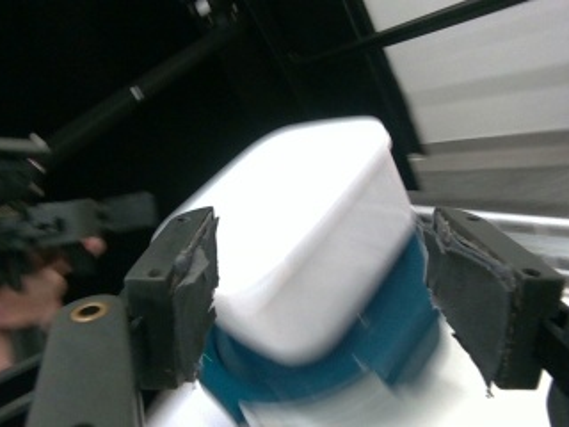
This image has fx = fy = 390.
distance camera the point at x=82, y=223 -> 0.8 ft
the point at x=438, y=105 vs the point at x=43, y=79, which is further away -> the point at x=438, y=105
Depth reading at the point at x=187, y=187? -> 4.2 ft
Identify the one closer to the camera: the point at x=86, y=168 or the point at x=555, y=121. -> the point at x=86, y=168
